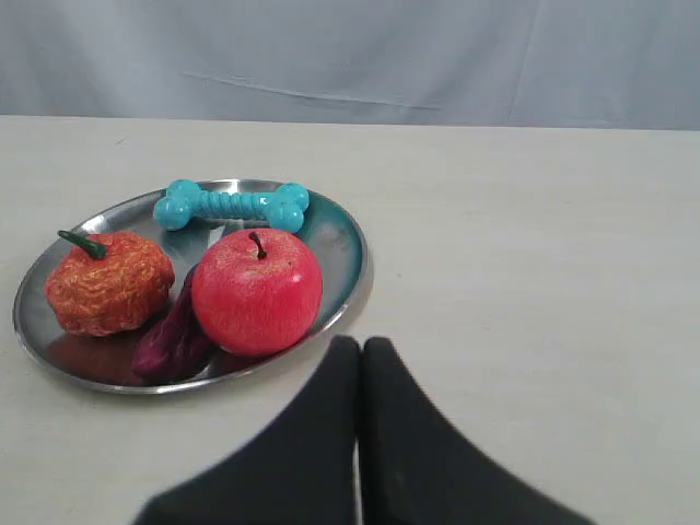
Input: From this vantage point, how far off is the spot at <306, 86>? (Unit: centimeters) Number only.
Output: 107.6
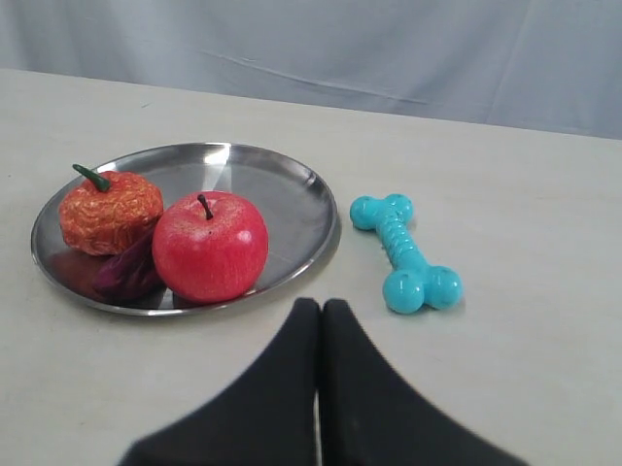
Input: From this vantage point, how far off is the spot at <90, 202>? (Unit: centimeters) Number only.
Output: 36.7
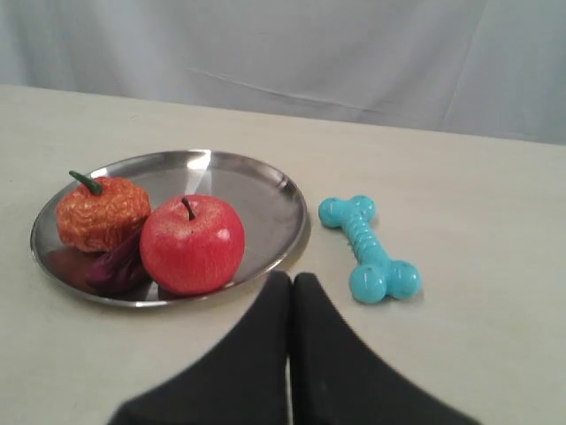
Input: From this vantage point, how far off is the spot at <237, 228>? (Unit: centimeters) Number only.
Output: 35.4
